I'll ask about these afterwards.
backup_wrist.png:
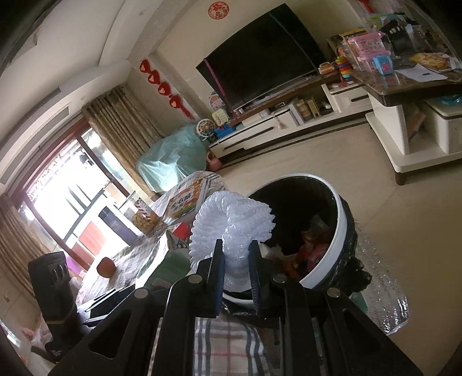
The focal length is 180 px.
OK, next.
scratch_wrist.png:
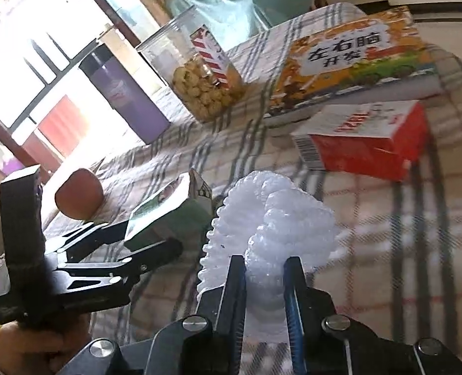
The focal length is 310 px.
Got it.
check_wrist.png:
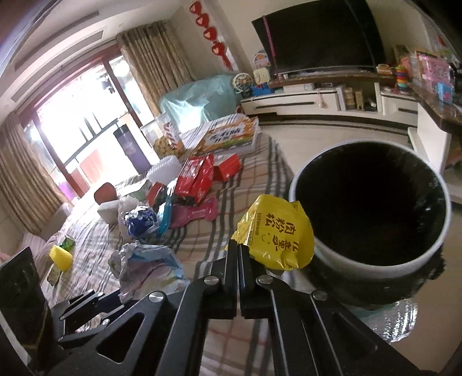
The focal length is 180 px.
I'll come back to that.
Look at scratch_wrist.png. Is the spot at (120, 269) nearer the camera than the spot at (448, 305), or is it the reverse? The spot at (448, 305).
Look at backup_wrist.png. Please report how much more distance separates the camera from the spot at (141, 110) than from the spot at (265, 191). 2.18 m.
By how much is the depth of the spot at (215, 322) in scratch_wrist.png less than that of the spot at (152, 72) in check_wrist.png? 1.88 m.
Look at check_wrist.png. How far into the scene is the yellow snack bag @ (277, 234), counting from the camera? 0.13 m.
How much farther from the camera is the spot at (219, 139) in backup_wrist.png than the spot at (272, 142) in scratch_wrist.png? 1.78 m.
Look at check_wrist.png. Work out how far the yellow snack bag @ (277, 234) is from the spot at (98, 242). 0.48 m.
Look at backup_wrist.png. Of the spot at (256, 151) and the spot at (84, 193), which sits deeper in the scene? The spot at (84, 193).
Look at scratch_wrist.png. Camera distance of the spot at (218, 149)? 0.35 m.
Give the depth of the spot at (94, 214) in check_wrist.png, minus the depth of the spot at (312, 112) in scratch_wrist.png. 0.31 m.
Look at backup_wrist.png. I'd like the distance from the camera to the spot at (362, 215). 0.65 m.
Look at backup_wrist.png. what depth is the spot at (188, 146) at 2.09 m.
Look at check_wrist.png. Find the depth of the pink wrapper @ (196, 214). 0.27 m.
